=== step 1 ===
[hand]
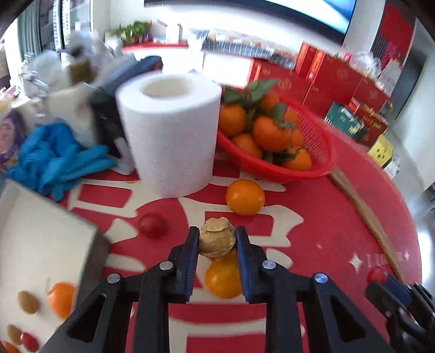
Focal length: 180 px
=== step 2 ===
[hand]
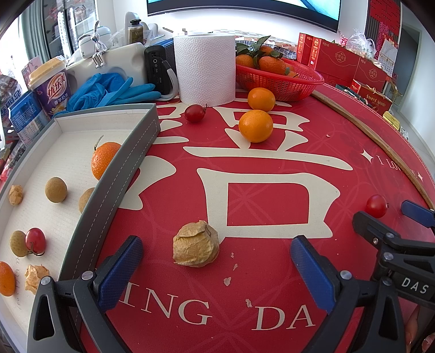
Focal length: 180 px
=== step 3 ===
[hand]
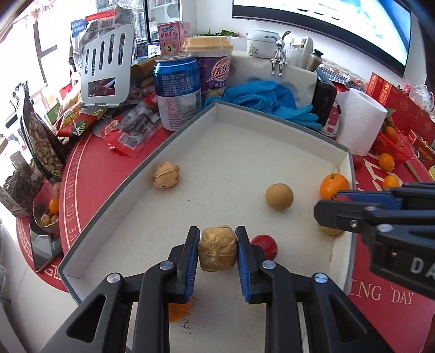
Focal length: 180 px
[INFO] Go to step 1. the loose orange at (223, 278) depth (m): 0.104
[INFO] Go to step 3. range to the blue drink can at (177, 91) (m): 0.203
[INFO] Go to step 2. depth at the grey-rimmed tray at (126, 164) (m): 0.131
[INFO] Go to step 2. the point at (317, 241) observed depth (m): 0.111
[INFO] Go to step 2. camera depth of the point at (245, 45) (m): 0.218
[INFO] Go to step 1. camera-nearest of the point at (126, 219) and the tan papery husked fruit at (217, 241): tan papery husked fruit at (217, 241)
